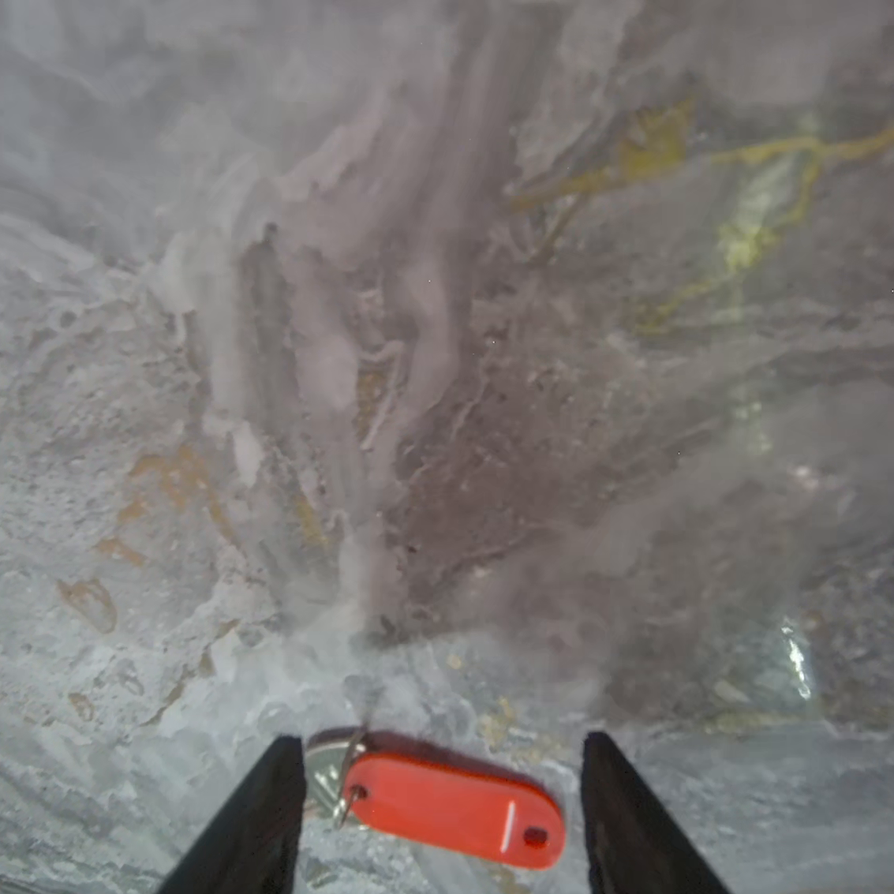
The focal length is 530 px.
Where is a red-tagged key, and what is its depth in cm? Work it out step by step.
Pixel: (488, 817)
Edges: (343, 779), (564, 836)
Span in pixels = sqrt((564 - 343)^2 + (836 - 779)^2) = 228 px
Actual span: about 4.9 cm
Distance = focal length * actual span / span in pixels = 530 * 4.9 / 228 = 11.4 cm
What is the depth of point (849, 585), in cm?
8.5
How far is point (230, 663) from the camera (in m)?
0.123
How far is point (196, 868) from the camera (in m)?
0.067
